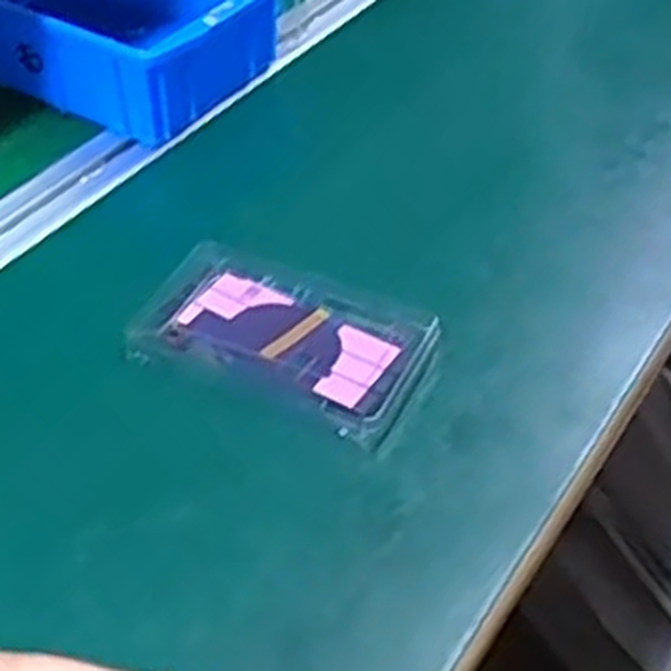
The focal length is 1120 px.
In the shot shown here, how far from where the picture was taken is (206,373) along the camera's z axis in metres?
0.50

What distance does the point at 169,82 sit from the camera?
0.61 meters

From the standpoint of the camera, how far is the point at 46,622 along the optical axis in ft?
1.42

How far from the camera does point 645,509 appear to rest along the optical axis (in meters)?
0.74

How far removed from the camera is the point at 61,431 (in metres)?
0.48

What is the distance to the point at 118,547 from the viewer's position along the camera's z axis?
1.472 feet

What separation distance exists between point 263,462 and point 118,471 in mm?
59

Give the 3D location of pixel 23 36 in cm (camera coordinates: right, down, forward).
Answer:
(-17.9, -17.3, 65.1)

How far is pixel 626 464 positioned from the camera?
74.0 cm

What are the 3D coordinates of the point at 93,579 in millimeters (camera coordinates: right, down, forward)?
(-92, 93, 442)

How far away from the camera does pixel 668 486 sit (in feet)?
2.40

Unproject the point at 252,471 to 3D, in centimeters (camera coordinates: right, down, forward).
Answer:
(-3.4, 5.6, 46.8)

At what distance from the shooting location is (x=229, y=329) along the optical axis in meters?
0.53
